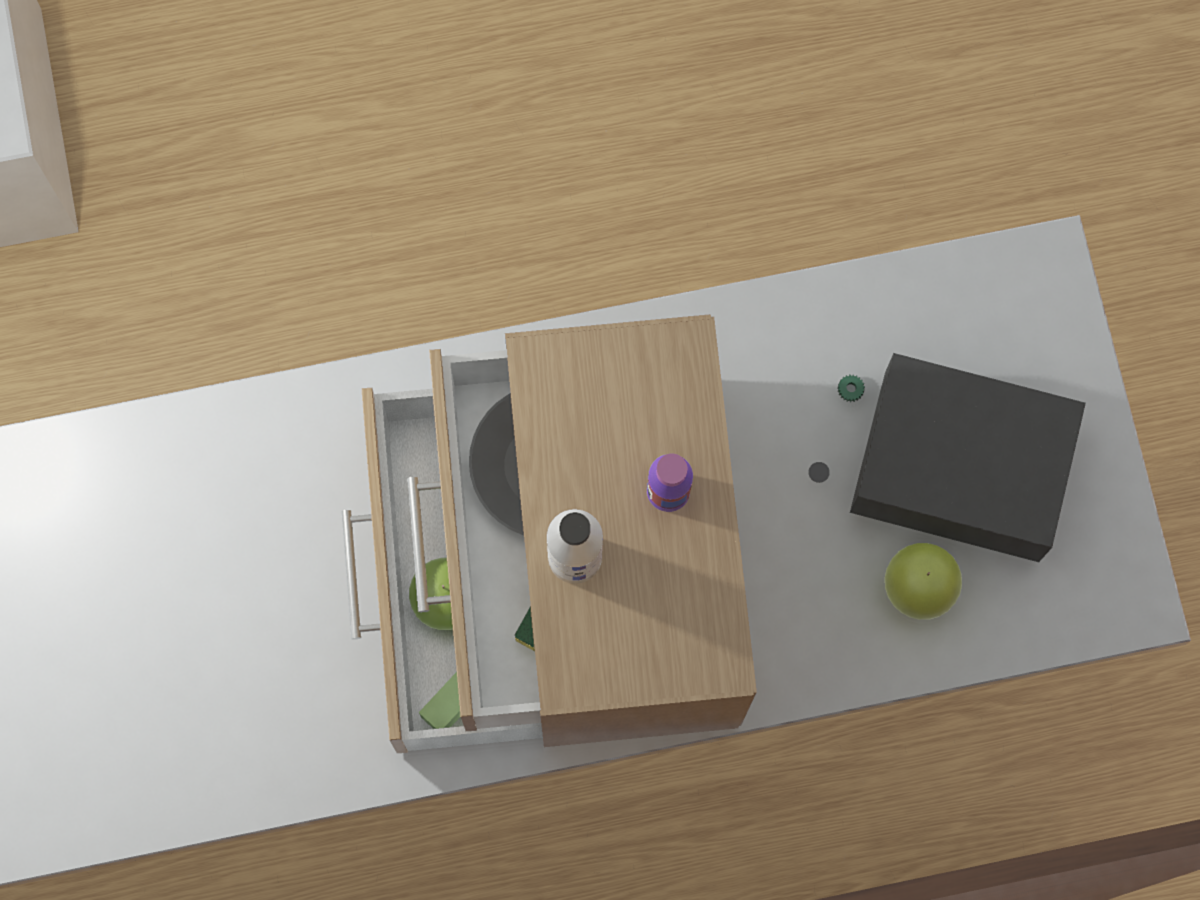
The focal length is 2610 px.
### How far is the bottle at (574, 546) from me, looking through this camera?
2.49 meters

### Which of these is closer to the viewer: the gear at (854, 382) or point (973, 870)?
point (973, 870)

### Point (212, 386): less than 2 meters from camera? Return a boolean.
false

### How far is it from the gear at (854, 382) over to the bottle at (574, 546)?
0.55 meters

